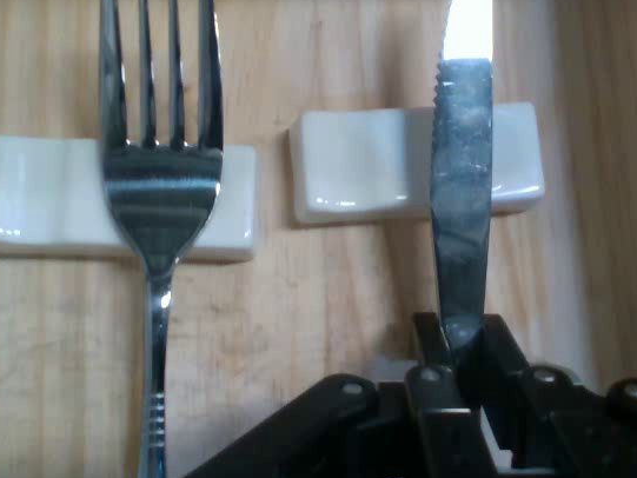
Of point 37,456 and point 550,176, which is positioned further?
point 550,176

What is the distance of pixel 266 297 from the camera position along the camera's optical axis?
0.734ft

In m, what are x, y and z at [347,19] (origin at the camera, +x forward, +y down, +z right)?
(0.244, -0.075, 0.010)

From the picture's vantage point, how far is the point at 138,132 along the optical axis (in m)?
0.22

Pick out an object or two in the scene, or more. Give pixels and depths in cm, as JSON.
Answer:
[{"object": "fork", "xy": [159, 190], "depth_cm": 20.8}, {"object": "knife", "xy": [460, 190], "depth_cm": 18.3}]

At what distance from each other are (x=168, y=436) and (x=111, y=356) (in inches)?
1.16

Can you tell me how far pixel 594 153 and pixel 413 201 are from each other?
0.230 ft

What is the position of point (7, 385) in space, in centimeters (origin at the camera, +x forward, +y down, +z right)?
(21.2, 4.3, -9.1)

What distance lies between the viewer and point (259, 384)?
0.22 metres

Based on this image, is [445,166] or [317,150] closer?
[445,166]

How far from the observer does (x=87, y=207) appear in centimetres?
21.1

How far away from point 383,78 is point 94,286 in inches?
4.55

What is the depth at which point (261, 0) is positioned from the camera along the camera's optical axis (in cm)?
24.3

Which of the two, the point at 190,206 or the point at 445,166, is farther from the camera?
the point at 190,206

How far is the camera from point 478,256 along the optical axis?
18.0 cm

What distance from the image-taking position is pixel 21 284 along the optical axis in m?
0.22

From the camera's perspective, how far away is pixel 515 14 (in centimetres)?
25.0
